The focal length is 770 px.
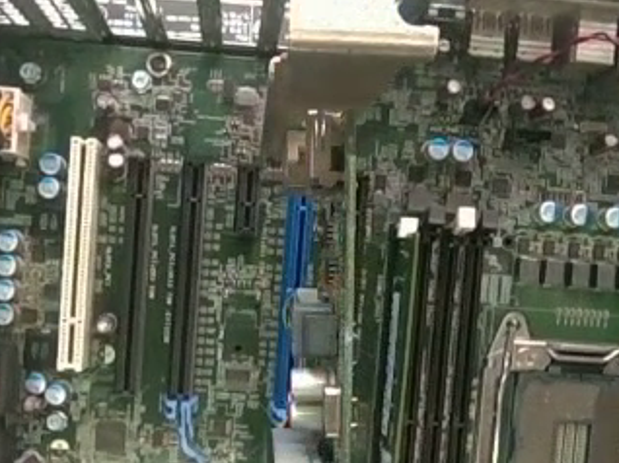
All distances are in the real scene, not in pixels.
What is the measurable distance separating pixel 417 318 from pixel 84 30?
163 millimetres

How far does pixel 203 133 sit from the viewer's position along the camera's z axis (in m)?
0.297

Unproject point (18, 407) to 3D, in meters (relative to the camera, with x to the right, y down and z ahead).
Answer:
(-0.110, 0.067, 0.279)

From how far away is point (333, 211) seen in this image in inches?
11.72

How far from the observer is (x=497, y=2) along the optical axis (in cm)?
28.3

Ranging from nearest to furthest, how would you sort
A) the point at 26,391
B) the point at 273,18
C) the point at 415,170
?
the point at 273,18, the point at 26,391, the point at 415,170

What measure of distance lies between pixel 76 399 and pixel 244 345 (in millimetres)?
68

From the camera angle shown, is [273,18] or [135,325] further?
[135,325]

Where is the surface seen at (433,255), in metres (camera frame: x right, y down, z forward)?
(0.047, 0.010, 0.300)

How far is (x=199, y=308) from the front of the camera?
293 millimetres

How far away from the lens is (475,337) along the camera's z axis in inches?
11.81

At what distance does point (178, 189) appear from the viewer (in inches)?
11.59

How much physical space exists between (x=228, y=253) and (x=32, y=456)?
4.25 inches

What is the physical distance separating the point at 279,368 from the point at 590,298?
127mm

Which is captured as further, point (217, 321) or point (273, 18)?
point (217, 321)

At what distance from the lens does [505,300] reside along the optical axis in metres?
0.305

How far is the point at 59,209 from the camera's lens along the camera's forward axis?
28.7 cm
